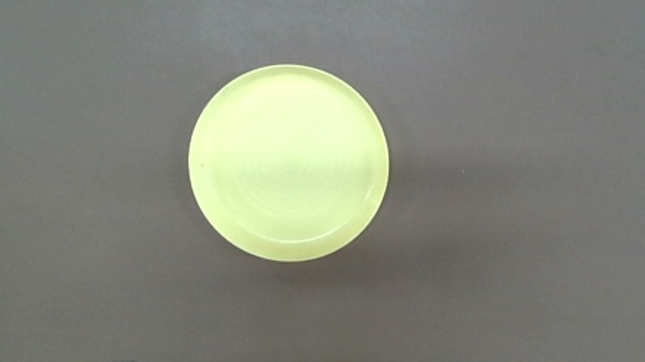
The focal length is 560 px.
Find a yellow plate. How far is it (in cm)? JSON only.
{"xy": [289, 165], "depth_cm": 53.6}
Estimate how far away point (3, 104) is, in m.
0.521
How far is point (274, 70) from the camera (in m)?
0.519
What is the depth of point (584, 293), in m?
0.557
